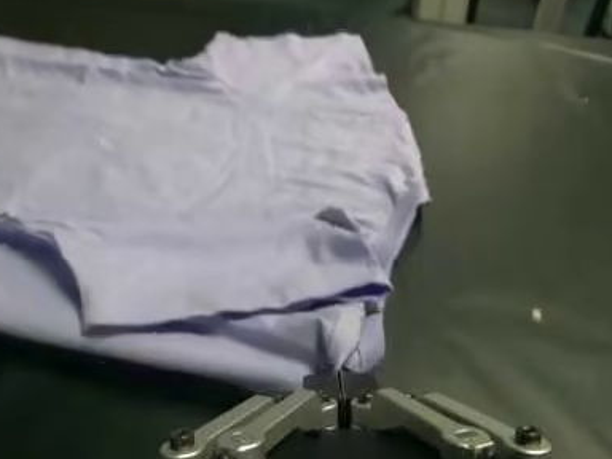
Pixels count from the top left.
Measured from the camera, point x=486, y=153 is 39.7 centimeters away.
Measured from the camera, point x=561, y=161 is 39.4 centimeters away.
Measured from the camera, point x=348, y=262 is 28.7 centimeters away.
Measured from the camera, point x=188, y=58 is 48.3 centimeters away.
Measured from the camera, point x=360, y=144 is 37.8 centimeters away.
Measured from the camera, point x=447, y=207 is 35.2 centimeters away.
